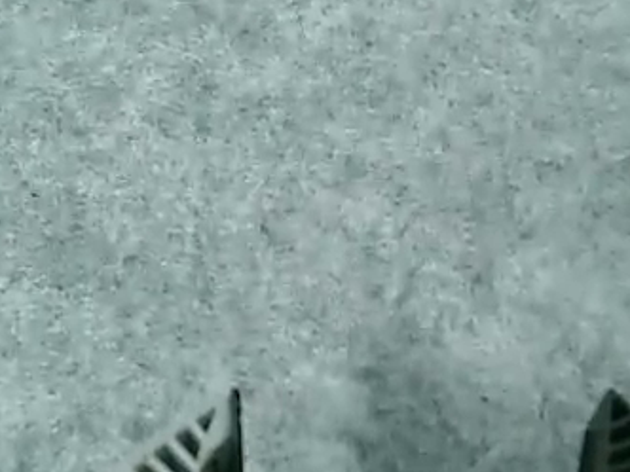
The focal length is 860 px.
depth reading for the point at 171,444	0.107 m
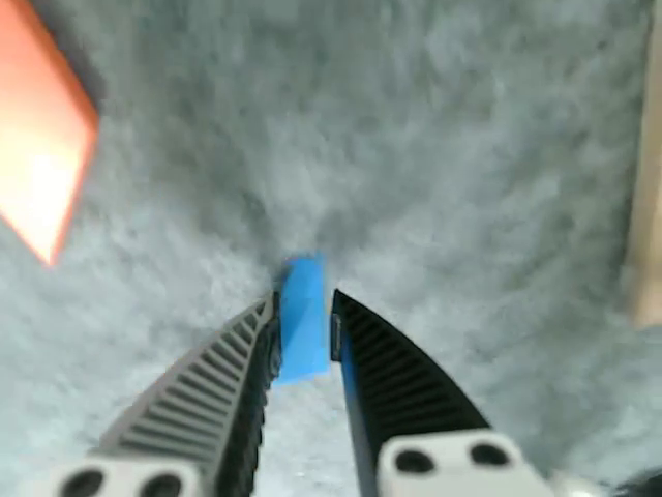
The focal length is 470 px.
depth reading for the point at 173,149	0.117 m
